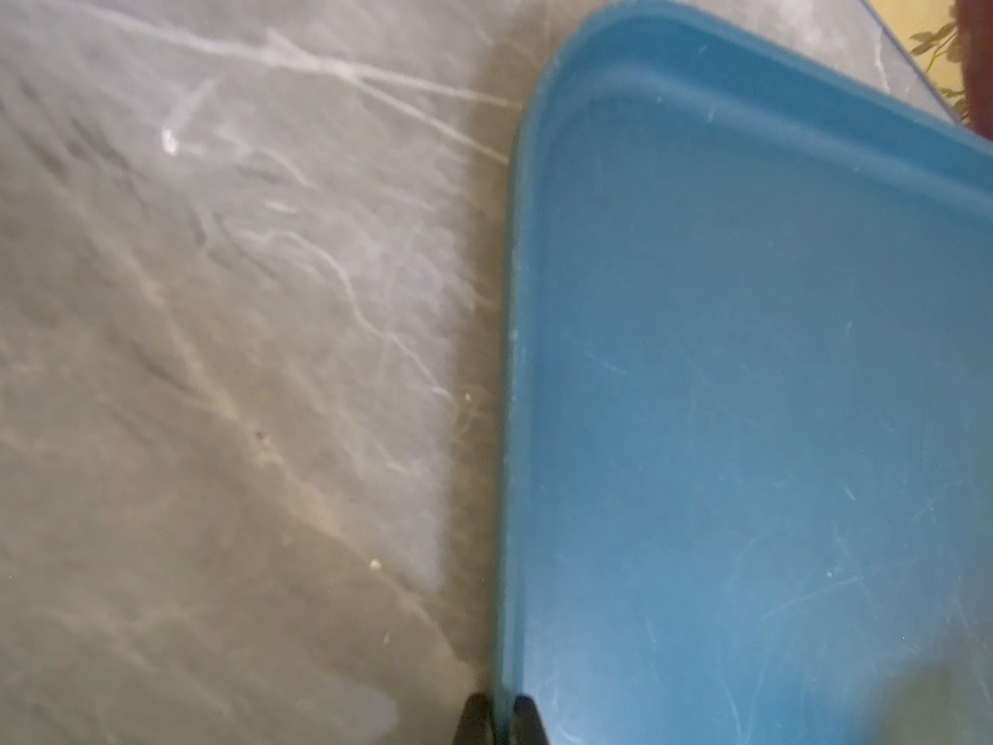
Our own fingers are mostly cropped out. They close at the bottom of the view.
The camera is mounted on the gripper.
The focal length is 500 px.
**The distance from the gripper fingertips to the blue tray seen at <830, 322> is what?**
approximately 12.3 cm

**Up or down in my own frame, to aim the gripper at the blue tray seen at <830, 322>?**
up

